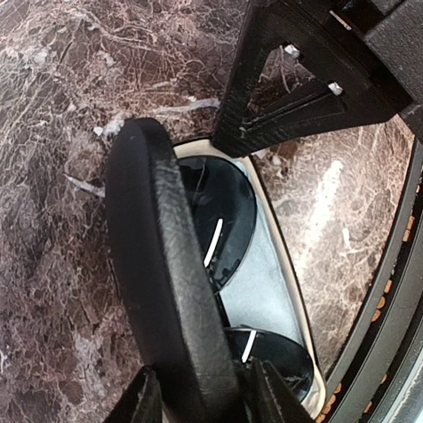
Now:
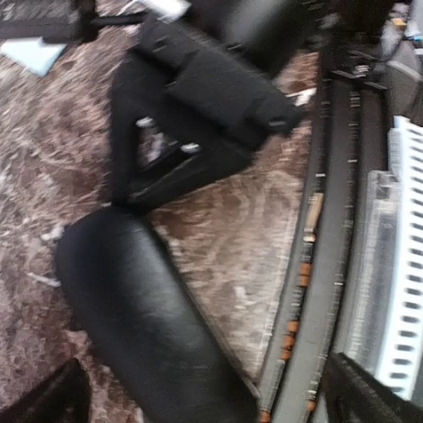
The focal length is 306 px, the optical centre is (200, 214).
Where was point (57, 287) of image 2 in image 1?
[105, 199]
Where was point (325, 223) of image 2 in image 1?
out of view
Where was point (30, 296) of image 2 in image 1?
[66, 209]
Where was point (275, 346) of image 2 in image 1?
[368, 306]
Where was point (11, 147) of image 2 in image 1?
[61, 19]
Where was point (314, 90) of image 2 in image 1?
out of view
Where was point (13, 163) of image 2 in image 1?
[61, 38]
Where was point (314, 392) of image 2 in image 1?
[392, 365]
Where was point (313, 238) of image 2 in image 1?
[419, 189]
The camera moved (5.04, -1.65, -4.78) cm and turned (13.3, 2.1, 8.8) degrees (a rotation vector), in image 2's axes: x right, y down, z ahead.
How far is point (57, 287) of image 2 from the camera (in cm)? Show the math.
In image 1: (105, 199)
Lens distortion: too large to triangulate
Estimated depth ≈ 20.0 cm
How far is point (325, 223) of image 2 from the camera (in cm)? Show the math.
In image 1: out of view, so can't triangulate
Estimated depth ≈ 21.1 cm
